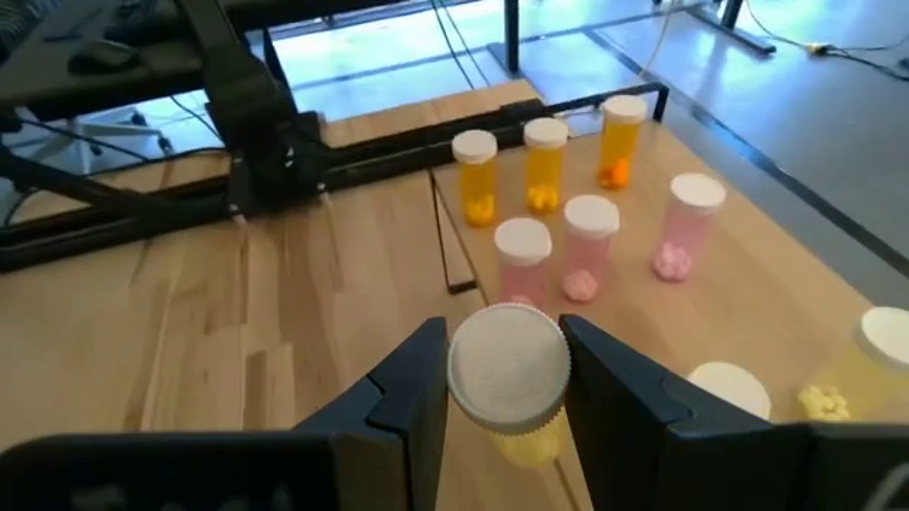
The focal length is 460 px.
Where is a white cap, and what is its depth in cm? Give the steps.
Location: (509, 359)
Edges: (509, 304), (509, 433)
Apparent size = 433 - 304 = 129 px
Real size ≈ 2.6 cm
Depth = focal length · real size / apparent size = 460 · 2.6 / 129 = 9.3 cm
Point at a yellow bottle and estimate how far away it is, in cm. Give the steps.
Location: (544, 129)
Edges: (546, 118), (546, 212)
Apparent size = 212 - 118 = 94 px
Real size ≈ 6.3 cm
Depth = focal length · real size / apparent size = 460 · 6.3 / 94 = 30.8 cm
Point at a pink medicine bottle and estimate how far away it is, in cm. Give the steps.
Location: (521, 233)
Edges: (499, 262), (546, 262)
Apparent size = 546 - 499 = 47 px
Real size ≈ 2.2 cm
Depth = focal length · real size / apparent size = 460 · 2.2 / 47 = 21.5 cm
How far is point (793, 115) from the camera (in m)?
2.128
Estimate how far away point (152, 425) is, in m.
0.392
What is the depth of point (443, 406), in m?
0.091
